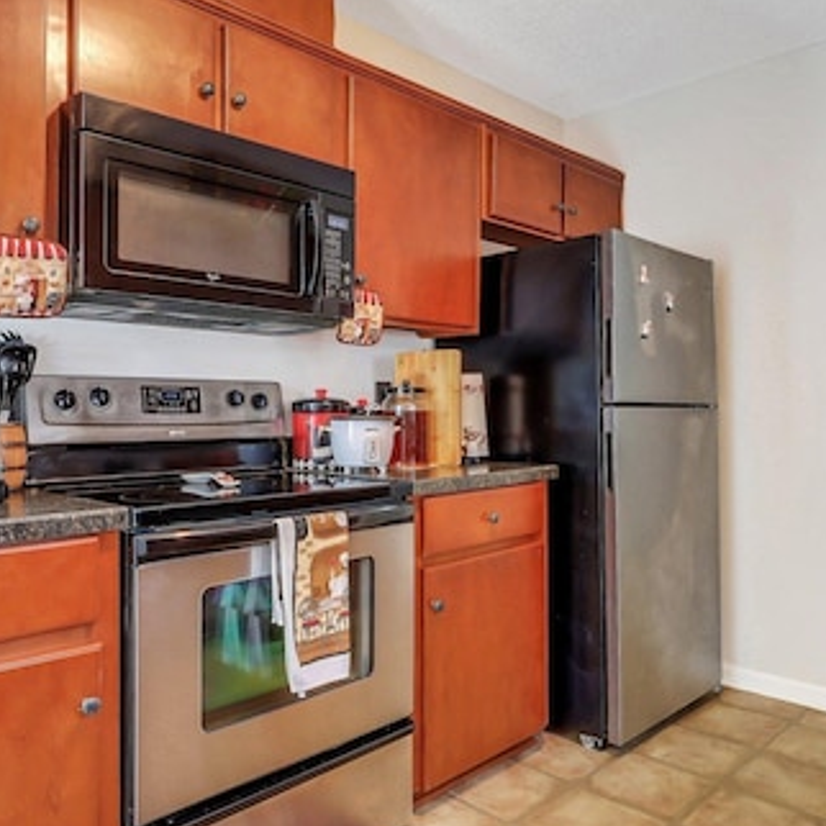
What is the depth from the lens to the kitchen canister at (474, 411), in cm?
267.2
